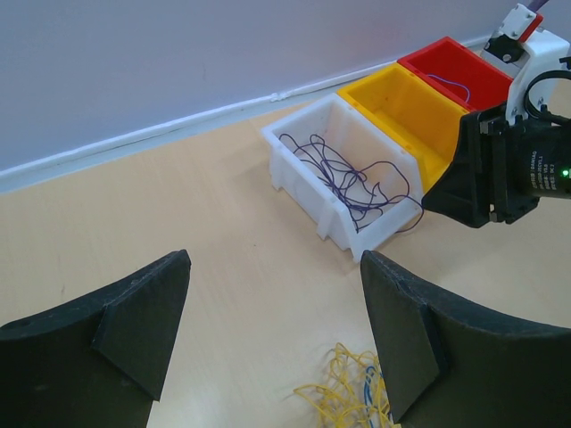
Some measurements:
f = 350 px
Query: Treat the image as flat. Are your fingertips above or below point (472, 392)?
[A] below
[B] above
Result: B
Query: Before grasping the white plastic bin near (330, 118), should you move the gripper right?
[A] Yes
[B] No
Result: A
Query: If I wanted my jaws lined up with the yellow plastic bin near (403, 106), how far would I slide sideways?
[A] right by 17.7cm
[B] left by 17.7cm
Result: A
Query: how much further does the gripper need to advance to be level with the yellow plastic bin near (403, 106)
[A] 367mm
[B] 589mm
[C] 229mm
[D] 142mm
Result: A
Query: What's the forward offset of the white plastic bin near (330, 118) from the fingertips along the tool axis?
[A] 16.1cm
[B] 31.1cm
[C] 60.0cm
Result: B
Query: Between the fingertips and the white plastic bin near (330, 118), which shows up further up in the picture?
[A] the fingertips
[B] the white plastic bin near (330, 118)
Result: B
